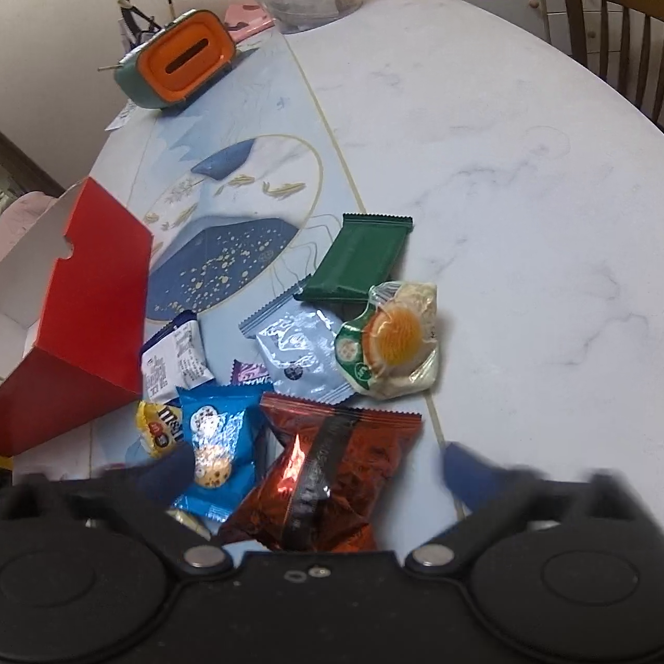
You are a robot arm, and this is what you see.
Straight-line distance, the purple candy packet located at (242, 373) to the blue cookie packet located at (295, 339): 1.7 in.
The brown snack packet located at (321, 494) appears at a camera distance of 5.7 in.
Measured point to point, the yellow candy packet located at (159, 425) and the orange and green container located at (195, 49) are 25.1 in apart.
